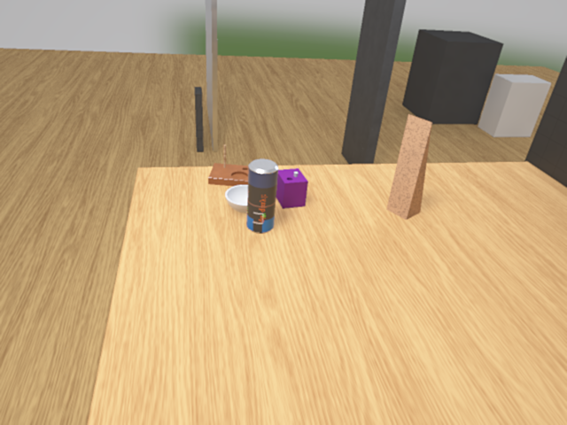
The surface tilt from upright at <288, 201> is 0°.
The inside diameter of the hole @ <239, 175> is 38 mm.
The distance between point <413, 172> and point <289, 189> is 248 mm.
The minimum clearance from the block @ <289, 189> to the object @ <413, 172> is 176 mm.
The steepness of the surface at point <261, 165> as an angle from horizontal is 1°.
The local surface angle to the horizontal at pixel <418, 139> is 90°.
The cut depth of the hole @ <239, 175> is 6 mm.
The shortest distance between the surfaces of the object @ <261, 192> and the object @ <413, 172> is 258 mm.
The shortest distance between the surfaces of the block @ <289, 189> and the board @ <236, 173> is 51 mm.
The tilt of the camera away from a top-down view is 58°.
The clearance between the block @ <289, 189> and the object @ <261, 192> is 58 mm.
